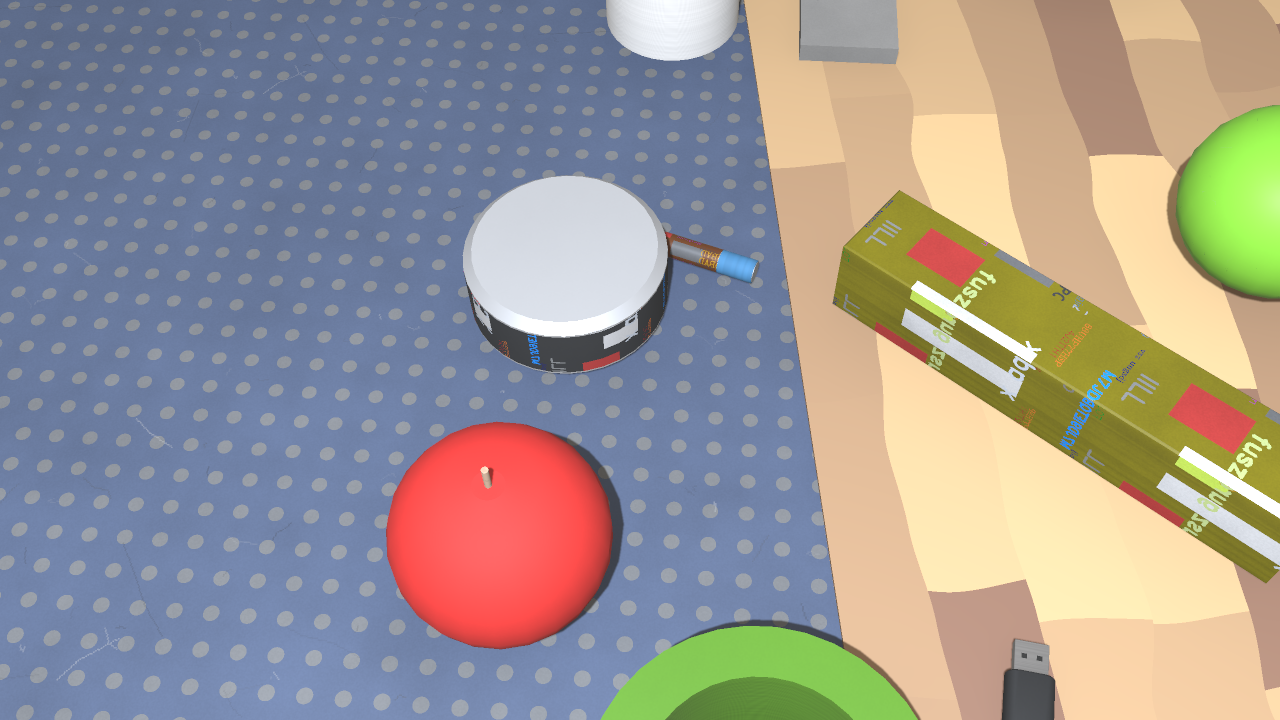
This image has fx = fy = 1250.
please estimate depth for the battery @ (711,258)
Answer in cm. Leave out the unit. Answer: 54.1
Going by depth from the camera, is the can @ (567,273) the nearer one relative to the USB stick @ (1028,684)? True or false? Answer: False
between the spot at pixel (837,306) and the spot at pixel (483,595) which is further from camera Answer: spot at pixel (837,306)
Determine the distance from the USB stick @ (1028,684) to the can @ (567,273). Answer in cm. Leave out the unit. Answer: 23.2
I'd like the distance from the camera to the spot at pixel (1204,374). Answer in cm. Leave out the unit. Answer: 46.5
